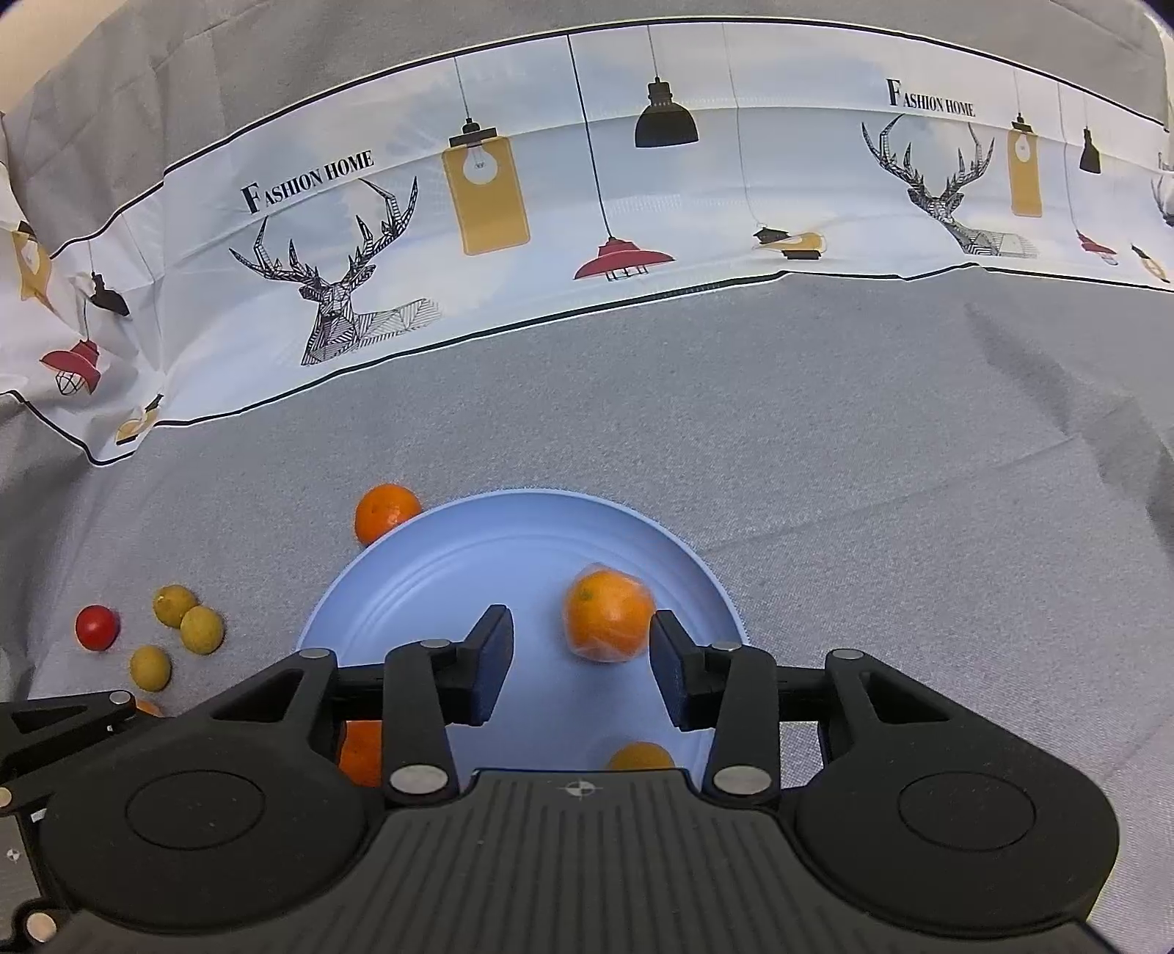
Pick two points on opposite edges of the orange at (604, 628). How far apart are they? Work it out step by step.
True size ≈ 3.7 cm
Endpoints: (596, 662), (618, 571)
Apparent size = √((618 − 596)² + (662 − 571)²) = 94 px
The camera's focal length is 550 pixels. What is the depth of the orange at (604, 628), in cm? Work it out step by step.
Distance = focal length × true size ÷ apparent size = 550 × 3.7 ÷ 94 = 21.6 cm
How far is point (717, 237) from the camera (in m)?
0.425
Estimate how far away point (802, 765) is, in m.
0.169
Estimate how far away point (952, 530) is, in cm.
23.7
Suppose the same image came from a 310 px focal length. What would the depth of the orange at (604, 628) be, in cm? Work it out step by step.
Distance = focal length × true size ÷ apparent size = 310 × 3.7 ÷ 94 = 12.2 cm
